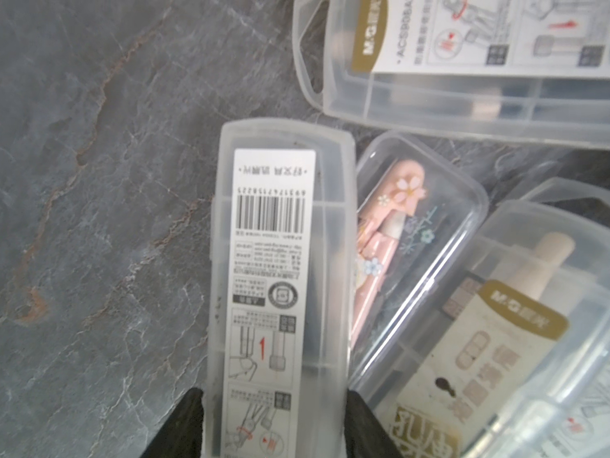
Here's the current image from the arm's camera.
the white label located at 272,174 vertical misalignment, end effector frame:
up 70 millimeters
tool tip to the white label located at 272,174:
71 millimeters
